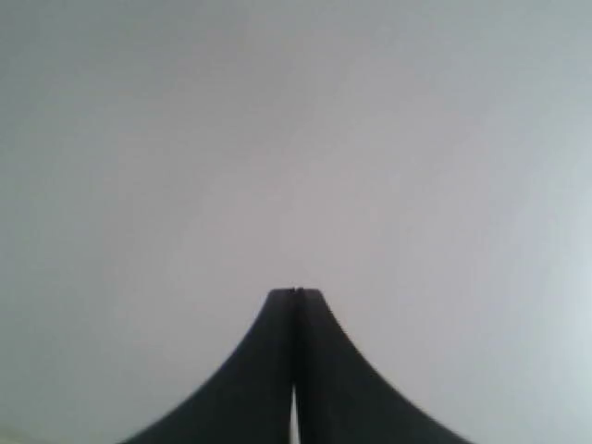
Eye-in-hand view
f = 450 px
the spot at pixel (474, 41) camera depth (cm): 63.8
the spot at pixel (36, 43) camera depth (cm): 59.5
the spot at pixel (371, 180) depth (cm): 64.4
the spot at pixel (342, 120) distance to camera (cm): 64.1
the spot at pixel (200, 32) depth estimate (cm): 62.4
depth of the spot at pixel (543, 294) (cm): 66.8
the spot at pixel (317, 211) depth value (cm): 64.1
